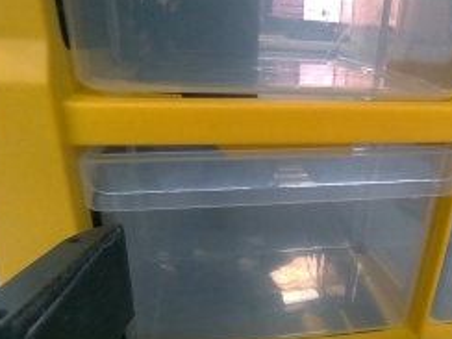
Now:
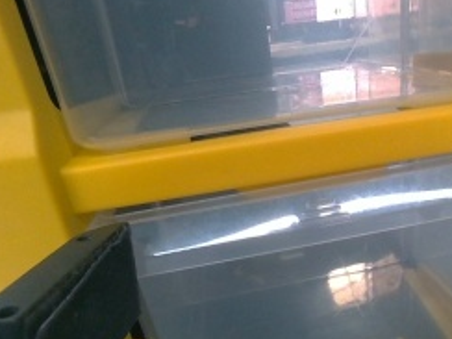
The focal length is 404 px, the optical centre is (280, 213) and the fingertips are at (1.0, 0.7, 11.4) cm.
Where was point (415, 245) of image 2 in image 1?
[366, 233]
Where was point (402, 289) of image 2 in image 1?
[350, 270]
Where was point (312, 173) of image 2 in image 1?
[287, 141]
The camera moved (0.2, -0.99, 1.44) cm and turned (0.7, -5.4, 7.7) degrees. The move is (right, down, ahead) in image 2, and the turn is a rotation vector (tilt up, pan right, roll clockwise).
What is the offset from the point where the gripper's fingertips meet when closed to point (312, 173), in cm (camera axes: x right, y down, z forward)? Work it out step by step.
Same point in image 1: (287, 141)
Lens distortion: small
Corrected for the turn = (287, 141) rotated by (-0.7, 5.4, -7.7) degrees = (316, 143)
Disparity in y = 143 − 173 = -30 px
Pixels from centre = 143 − 213 = -70 px
Depth = (focal length × move down − pixels from centre × move ahead) ÷ disparity = (404 × (-0.99) − (-70) × 1.44) ÷ (-30) = (-399.96 − (-100.8)) ÷ (-30) = -299.16 ÷ (-30) = 10.0 cm
Right of the camera = (x − centre x) × depth ÷ focal length = (312 − 280) × 10.0 ÷ 404 = 0.8 cm
Down from the camera = (y − centre y) × depth ÷ focal length = (173 − 213) × 10.0 ÷ 404 = -1.0 cm
From the fingertips = (right, down, depth) − fingertips = (0.8, -1.0, 10.0) − (1.0, 0.7, 11.4) = (-0.2, -1.7, -1.4) cm
Would closing now pinch that exact spot? no
